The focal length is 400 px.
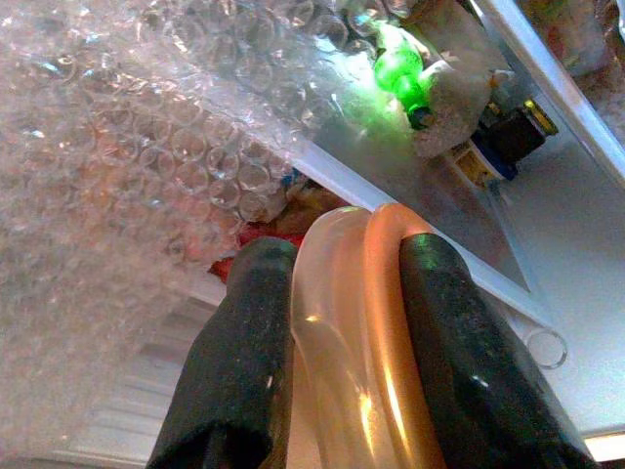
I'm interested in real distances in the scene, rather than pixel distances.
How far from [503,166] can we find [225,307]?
1.939 ft

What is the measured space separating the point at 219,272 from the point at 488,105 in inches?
19.10

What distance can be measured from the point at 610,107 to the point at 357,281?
0.26 meters

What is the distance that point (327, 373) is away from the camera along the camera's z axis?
7.1 cm

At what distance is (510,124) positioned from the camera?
1.852ft

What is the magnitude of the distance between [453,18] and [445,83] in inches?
3.07

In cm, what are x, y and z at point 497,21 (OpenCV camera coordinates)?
(9.6, -11.2, 20.8)

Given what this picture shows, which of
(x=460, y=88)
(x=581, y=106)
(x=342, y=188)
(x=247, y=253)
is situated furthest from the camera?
(x=460, y=88)

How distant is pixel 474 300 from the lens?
0.07 metres

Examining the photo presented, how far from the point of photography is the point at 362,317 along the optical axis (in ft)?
0.23

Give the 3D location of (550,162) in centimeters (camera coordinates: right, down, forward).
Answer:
(32.6, -10.0, 54.9)

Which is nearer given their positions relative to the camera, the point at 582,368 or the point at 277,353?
the point at 277,353

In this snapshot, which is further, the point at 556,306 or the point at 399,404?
the point at 556,306

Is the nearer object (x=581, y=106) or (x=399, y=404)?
(x=399, y=404)

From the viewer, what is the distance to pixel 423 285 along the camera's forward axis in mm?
69

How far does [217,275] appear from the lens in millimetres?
399

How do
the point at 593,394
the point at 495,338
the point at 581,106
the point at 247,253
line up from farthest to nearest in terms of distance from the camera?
the point at 593,394 → the point at 581,106 → the point at 247,253 → the point at 495,338

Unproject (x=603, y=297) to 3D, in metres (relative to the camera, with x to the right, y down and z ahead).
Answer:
(0.314, 0.069, 0.432)

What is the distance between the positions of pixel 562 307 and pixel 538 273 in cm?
5.1

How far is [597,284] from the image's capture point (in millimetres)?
441

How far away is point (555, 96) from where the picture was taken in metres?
0.23

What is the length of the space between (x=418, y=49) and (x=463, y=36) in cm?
5.8

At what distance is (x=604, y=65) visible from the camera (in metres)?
0.23
